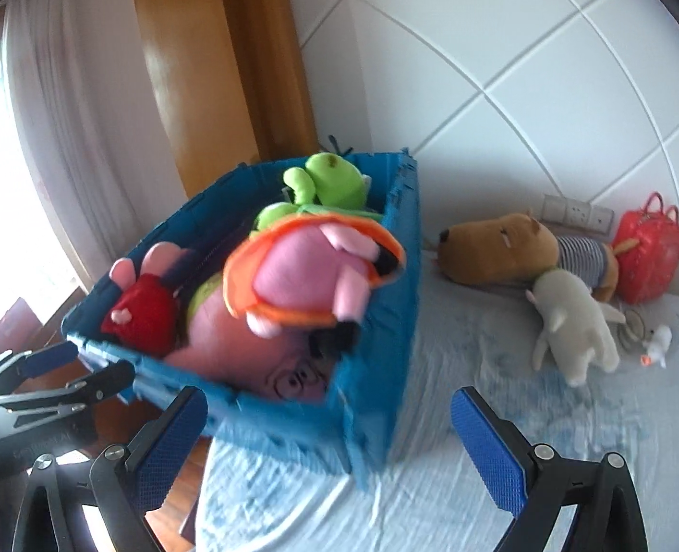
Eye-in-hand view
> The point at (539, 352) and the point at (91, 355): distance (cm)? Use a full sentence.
In the real scene, the point at (539, 352) and the point at (91, 355) are separated by 71.8 cm, point to point.
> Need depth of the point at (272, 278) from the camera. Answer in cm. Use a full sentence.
From the lens, the point at (272, 278) is about 19.7 cm away.
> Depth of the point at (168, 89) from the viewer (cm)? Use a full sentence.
The z-distance from the camera to the point at (168, 89) is 59.3 cm.
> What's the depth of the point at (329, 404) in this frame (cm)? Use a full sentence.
From the viewpoint of this photo, the point at (329, 404) is 16.9 cm away.
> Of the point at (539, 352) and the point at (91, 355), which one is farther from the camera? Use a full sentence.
Given the point at (91, 355) and the point at (539, 352), the farther one from the lens is the point at (539, 352).
